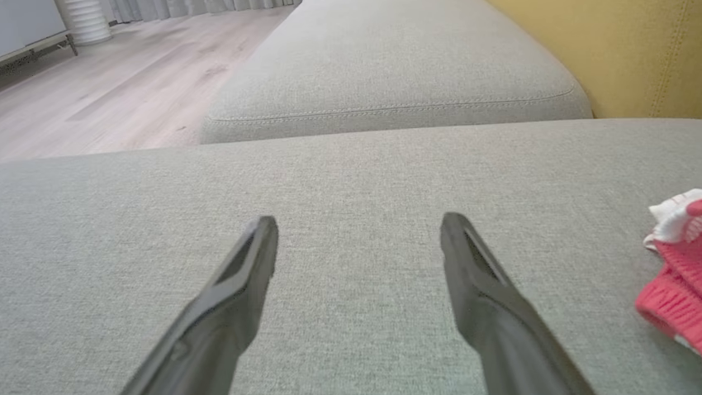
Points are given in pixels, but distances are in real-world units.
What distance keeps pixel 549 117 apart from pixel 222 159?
405mm

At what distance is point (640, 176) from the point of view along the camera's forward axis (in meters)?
0.273

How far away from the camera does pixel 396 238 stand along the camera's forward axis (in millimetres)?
234

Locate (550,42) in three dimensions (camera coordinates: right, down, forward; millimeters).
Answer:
(350, -272, 705)

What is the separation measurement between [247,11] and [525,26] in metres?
3.092

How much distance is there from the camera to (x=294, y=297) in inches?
8.04

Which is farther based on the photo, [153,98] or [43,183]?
[153,98]

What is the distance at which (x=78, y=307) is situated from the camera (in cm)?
21.3

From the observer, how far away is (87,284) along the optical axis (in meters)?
0.227

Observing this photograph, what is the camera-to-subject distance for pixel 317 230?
9.70 inches

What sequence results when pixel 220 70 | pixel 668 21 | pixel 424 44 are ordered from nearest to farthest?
pixel 668 21, pixel 424 44, pixel 220 70

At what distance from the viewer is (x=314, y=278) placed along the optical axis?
8.41 inches

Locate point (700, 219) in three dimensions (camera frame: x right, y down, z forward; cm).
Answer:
(15.2, 1.0, 17.2)

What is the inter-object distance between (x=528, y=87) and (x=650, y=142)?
226 mm

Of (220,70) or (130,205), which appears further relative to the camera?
(220,70)

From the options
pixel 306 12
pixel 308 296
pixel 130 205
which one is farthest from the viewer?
pixel 306 12

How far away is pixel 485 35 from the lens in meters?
0.658

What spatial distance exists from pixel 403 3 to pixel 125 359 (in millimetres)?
907

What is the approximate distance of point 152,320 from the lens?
0.201m

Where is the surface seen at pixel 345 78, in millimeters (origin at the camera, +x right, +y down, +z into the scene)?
(-8, -169, 574)

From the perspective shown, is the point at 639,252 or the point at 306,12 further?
the point at 306,12

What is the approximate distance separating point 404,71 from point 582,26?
0.279 metres

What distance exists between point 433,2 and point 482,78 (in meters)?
0.456
